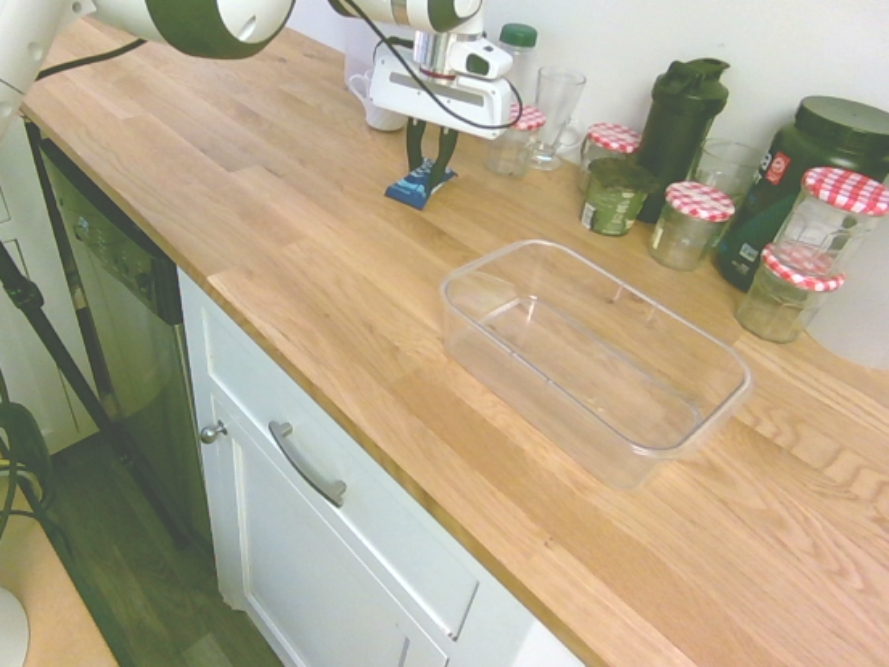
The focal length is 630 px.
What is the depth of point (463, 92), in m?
0.82
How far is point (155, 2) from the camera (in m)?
0.34
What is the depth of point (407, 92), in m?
0.85
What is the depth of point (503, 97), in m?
0.79
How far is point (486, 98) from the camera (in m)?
0.80
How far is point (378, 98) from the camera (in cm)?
88.0
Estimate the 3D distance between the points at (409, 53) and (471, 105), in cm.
11.5
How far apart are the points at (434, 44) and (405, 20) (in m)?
0.08
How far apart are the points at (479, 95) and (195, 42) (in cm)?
51.6
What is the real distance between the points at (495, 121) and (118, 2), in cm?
53.8
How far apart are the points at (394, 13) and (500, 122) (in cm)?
19.8
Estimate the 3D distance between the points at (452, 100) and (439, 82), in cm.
2.9
